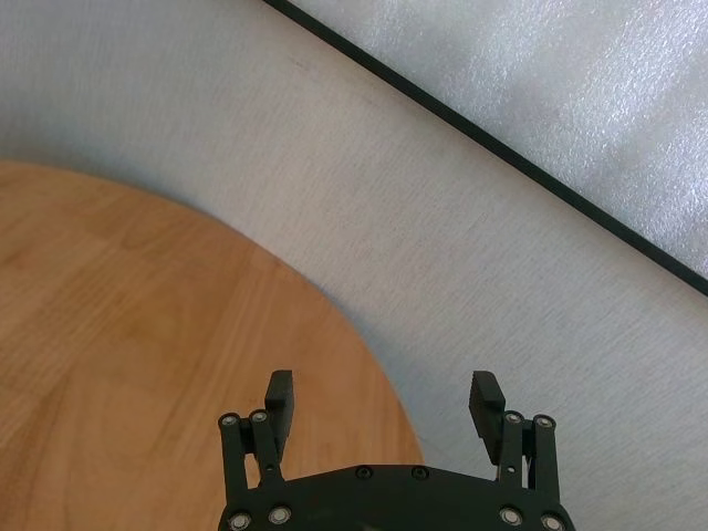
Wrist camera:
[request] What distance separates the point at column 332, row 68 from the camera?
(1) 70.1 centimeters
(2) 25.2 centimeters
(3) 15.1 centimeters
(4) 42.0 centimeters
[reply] 4
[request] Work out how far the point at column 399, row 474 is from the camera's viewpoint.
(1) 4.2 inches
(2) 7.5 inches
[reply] 1
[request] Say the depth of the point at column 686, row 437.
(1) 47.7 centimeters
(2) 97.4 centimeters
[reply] 1
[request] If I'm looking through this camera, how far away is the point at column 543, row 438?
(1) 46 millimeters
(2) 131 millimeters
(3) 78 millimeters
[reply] 2
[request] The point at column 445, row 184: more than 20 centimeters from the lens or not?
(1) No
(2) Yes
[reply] 2
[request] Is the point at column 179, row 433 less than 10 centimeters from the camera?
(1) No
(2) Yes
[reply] 1
